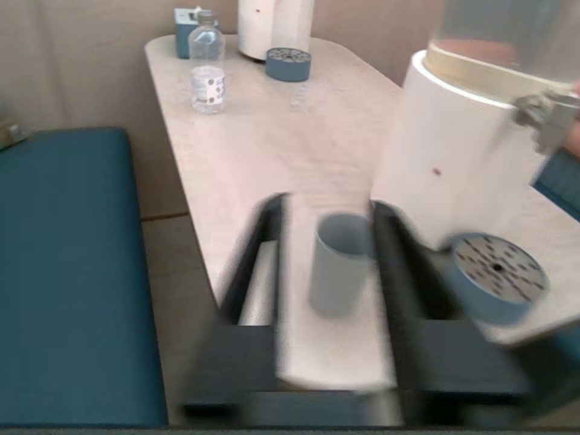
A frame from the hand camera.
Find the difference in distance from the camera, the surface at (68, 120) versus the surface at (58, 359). 66.3 cm
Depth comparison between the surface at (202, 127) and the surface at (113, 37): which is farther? the surface at (113, 37)
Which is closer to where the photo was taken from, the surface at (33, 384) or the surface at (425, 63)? the surface at (425, 63)
